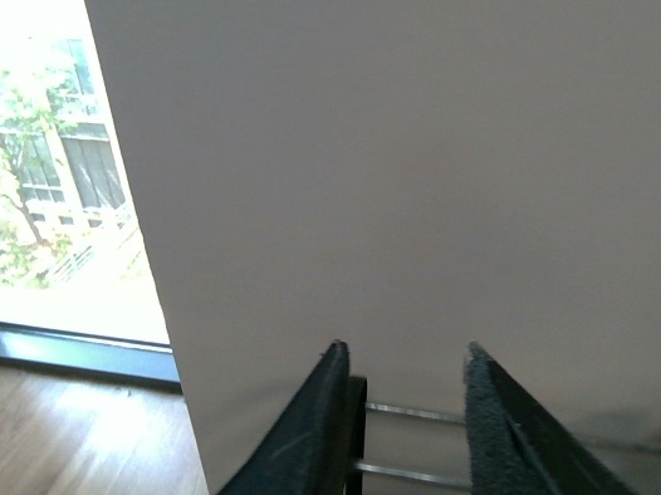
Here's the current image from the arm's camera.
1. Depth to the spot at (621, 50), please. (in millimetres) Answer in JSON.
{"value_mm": 275}
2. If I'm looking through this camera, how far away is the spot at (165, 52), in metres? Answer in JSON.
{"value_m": 0.33}
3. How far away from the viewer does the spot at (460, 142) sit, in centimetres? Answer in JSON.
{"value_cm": 32}
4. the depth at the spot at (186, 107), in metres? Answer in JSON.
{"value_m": 0.35}
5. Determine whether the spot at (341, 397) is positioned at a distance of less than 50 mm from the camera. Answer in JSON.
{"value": false}
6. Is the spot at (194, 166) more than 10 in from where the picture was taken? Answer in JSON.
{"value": true}
